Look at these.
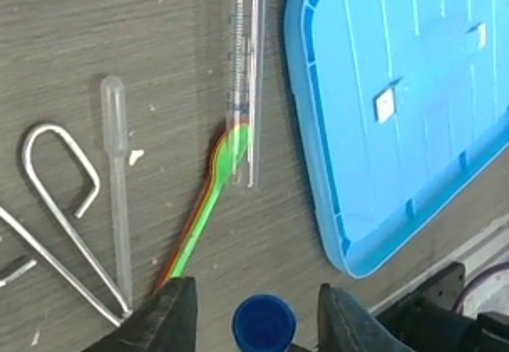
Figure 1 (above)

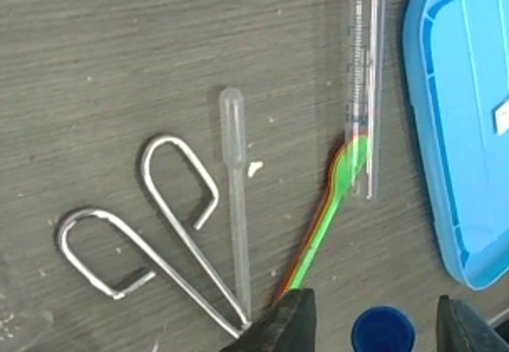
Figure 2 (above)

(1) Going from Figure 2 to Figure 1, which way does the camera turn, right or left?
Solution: right
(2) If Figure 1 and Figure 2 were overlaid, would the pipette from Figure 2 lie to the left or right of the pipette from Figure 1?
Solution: right
